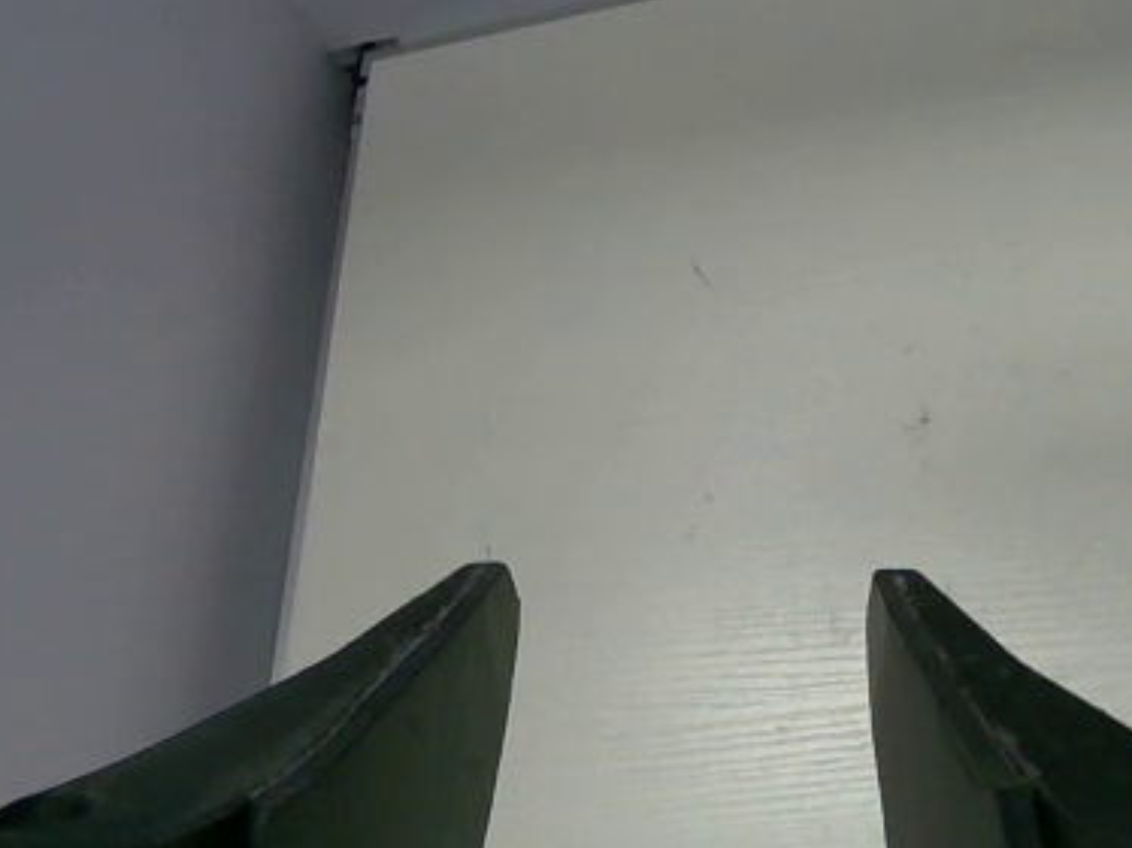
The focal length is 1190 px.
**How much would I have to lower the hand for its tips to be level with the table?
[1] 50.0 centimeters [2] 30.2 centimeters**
[2] 30.2 centimeters

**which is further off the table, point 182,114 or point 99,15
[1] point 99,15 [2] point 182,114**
[1] point 99,15

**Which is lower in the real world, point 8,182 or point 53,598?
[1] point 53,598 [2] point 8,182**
[1] point 53,598

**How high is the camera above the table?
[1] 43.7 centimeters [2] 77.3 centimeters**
[1] 43.7 centimeters

